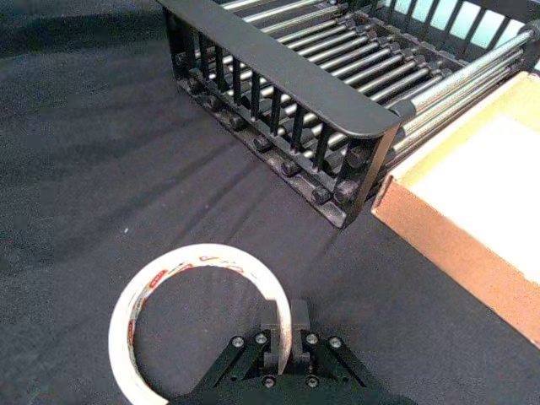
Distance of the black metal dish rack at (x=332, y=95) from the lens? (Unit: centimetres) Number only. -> 16.6
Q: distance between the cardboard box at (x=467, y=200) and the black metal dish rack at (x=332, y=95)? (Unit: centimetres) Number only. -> 14.8
